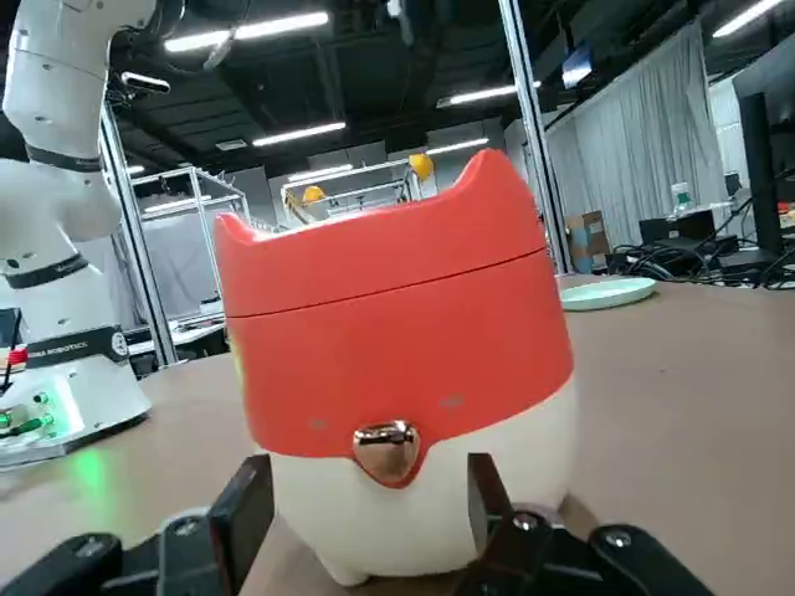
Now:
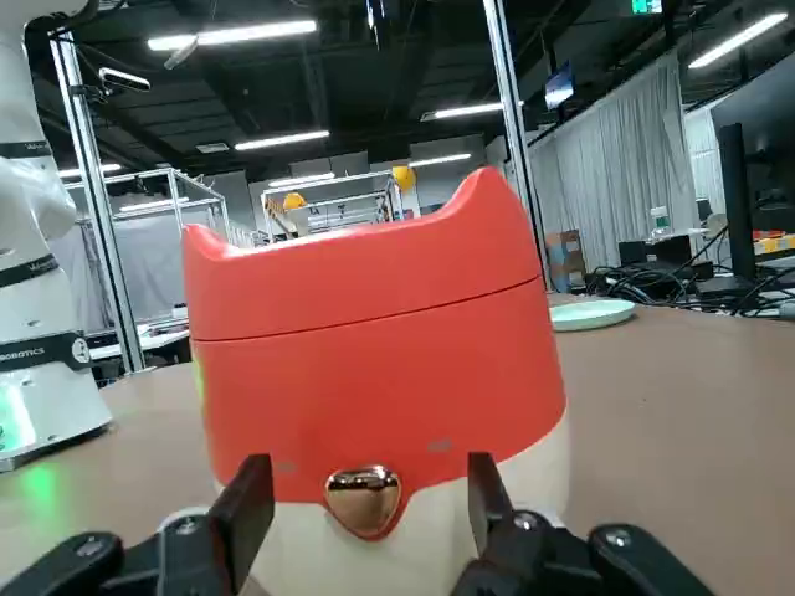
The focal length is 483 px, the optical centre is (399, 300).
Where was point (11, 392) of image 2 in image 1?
[59, 384]
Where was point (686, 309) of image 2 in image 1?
[708, 284]
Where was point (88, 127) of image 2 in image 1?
[114, 131]
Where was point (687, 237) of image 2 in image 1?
[710, 212]
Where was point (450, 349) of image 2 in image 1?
[460, 315]
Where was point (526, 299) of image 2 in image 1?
[531, 269]
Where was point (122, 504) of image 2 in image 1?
[167, 481]
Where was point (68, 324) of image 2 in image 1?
[107, 319]
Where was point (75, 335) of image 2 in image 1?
[113, 330]
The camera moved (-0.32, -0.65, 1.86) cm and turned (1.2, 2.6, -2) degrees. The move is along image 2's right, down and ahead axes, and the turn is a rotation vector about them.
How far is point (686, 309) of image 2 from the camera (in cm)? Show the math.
Match in image 1: (708, 284)
Lens distortion: small
Without the rotation = (708, 284) rotated by (-1.2, -2.6, 2) degrees = (678, 305)
Parallax in x = 678 − 686 = -8 px, too small to triangulate
Depth ≈ 83.4 cm
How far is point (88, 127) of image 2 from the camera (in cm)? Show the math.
Match in image 1: (114, 131)
Lens distortion: small
Without the rotation = (114, 131) rotated by (-1.2, -2.6, 2) degrees = (92, 127)
Parallax in x = 92 − 88 = 4 px, too small to triangulate
Depth ≈ 123.4 cm
